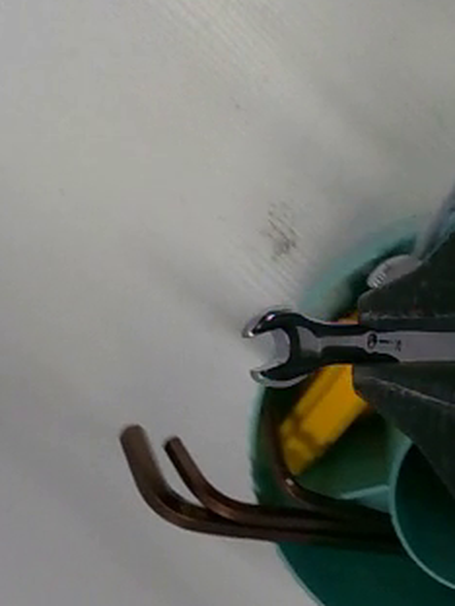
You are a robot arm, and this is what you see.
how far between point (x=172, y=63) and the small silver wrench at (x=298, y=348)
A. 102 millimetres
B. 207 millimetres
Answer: B.
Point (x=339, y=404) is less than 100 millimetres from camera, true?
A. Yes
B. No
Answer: B.
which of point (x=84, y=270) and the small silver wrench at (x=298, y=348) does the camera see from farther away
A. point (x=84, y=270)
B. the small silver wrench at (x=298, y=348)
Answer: A.
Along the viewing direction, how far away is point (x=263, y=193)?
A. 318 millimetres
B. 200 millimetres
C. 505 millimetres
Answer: A.
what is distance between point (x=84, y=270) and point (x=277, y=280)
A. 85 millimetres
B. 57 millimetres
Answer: A.
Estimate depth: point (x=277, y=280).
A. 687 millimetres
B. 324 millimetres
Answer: B.
